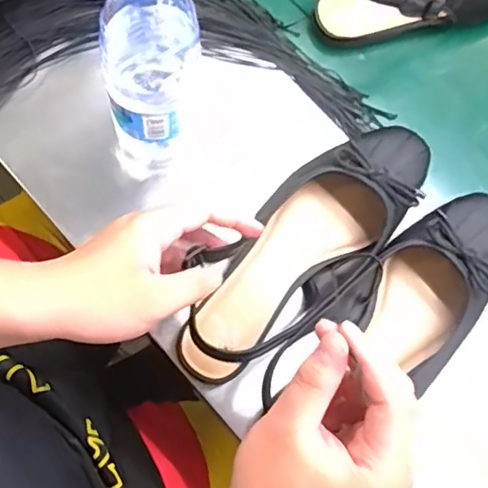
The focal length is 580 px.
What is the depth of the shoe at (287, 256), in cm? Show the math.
Edge pixels: (413, 131), (184, 372)
Real size parallel to the image plane ~ 26.0 cm
Apparent size = sqrt((413 - 184)**2 + (372 - 131)**2) = 332 px
Depth = focal length * real size / apparent size = 580 * 26.0 / 332 = 45.4 cm
